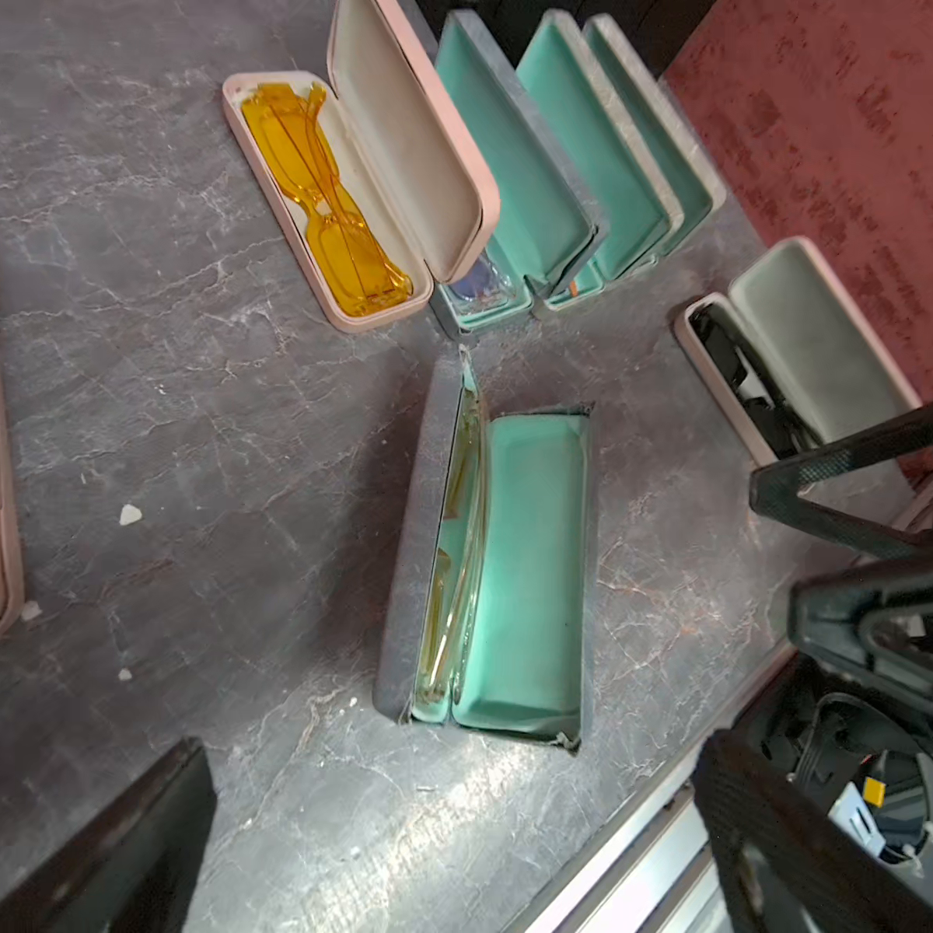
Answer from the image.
**What move in the plane normal to the approach direction makes the tool tip face the lid near (x=553, y=221) head-on?**
60 mm to the right, 66 mm up

**is the case near (x=413, y=169) on the gripper's right side**
No

**Give the up/down error between the gripper's forward axis and the case near (x=413, y=169), measured in the wrist camera view.**
93 mm up

